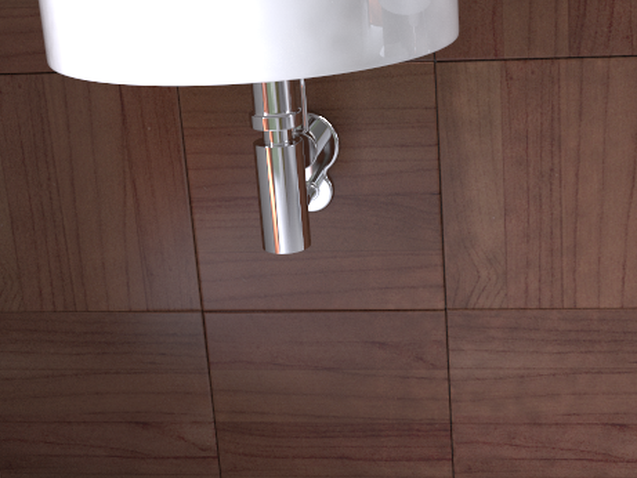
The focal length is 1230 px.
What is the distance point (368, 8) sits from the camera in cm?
107

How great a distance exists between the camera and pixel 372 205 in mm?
1514

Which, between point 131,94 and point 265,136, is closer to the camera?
point 265,136

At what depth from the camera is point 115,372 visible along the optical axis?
1657 mm

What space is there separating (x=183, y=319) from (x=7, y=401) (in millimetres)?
282

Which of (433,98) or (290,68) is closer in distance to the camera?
(290,68)

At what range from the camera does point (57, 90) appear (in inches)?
60.6

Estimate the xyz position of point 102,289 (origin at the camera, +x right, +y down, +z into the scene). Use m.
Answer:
(-0.28, 0.06, 1.62)

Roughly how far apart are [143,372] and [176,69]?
0.67m

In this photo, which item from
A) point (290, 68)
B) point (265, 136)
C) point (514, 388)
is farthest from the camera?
point (514, 388)

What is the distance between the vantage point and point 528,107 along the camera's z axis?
1.44m

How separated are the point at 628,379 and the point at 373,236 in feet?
1.21

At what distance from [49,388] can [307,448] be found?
1.17 ft

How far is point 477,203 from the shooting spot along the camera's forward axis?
4.89 feet

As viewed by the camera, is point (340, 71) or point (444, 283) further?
point (444, 283)

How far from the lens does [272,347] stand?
63.2 inches

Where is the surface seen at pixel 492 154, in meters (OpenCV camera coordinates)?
(0.21, -0.10, 1.47)

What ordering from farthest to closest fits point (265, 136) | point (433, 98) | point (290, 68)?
point (433, 98)
point (265, 136)
point (290, 68)

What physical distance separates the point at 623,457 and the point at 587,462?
0.05 m

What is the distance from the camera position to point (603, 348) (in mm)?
1524

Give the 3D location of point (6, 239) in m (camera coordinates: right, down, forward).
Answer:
(-0.40, 0.00, 1.62)

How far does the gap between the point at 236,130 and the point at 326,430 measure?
0.42 metres

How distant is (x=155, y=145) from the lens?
1.54 metres
